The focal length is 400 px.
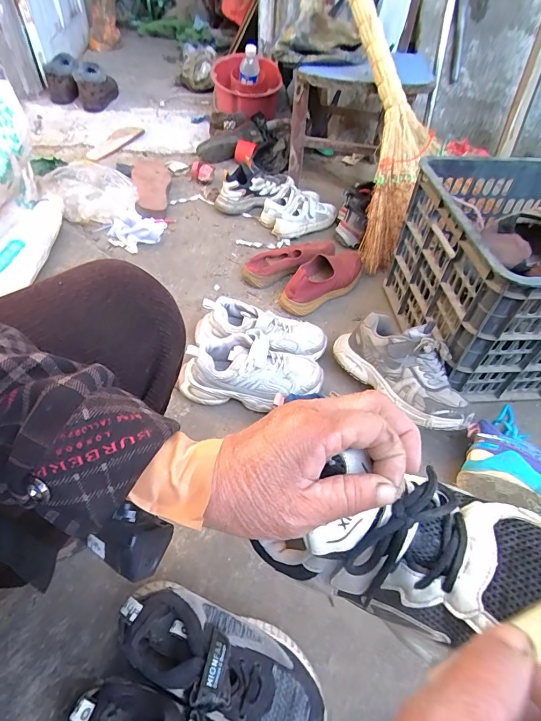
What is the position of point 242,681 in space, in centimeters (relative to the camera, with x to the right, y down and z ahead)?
(-2.8, 32.1, 39.7)

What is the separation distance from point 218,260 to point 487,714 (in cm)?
92.1

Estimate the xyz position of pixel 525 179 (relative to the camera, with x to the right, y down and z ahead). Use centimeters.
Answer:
(47.7, -33.9, 74.3)

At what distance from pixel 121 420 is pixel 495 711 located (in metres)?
0.186

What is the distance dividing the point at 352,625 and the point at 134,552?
0.365 metres

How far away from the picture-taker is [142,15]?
2.188 m

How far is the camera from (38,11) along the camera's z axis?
1.385 m

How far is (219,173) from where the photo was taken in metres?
1.223

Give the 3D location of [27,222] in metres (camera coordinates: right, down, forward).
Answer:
(-0.527, -0.300, 0.862)

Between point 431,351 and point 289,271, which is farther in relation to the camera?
point 289,271

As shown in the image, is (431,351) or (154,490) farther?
(431,351)

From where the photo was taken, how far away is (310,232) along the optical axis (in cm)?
102.1

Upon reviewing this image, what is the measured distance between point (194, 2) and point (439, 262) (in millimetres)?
2380

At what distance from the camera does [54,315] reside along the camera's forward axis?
0.943 feet

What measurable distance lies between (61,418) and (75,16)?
89.83 inches

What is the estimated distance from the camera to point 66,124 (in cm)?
137.5

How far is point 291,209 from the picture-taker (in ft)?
3.313

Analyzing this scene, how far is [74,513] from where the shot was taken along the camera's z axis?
20.1 centimetres

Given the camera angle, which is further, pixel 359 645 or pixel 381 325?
pixel 381 325

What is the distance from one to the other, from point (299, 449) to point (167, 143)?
145.6 centimetres

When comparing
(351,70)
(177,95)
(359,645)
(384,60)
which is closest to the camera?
(359,645)

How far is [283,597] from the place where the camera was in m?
0.492

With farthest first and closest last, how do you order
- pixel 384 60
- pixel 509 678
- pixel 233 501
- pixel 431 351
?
1. pixel 384 60
2. pixel 431 351
3. pixel 233 501
4. pixel 509 678
